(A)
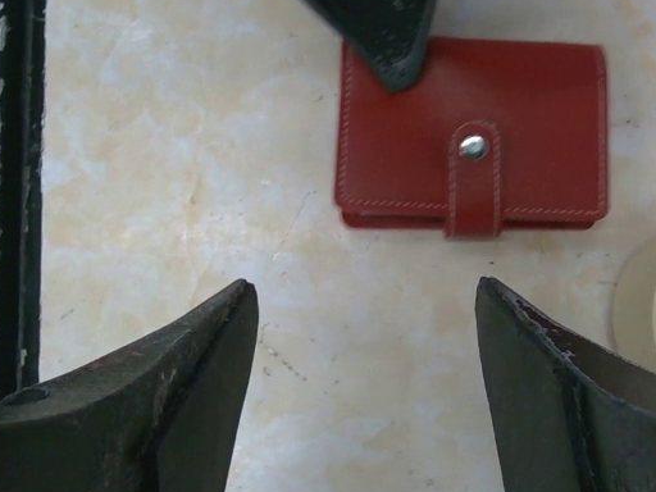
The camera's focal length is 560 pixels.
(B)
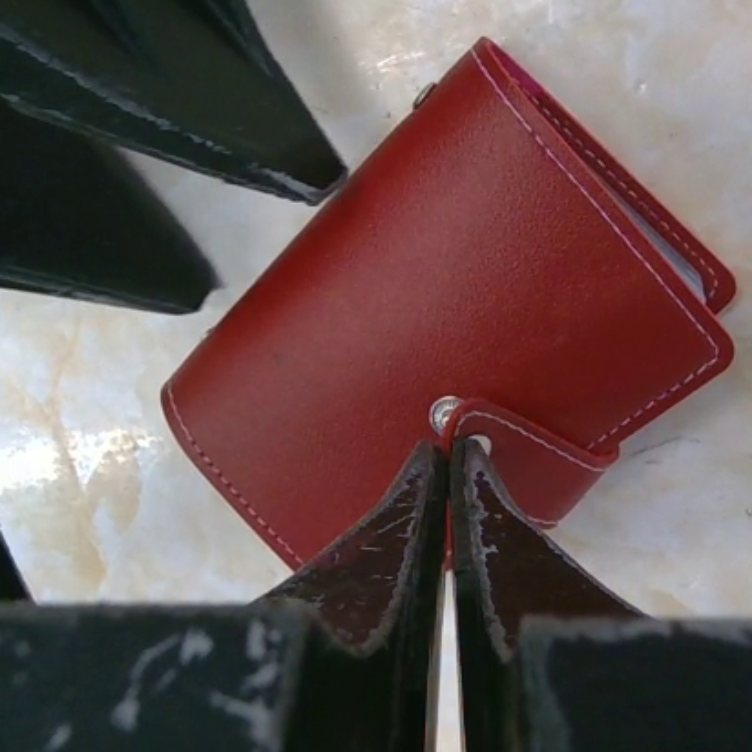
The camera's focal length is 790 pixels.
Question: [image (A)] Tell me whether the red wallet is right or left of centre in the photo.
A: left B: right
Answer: B

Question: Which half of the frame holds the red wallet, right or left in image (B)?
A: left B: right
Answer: B

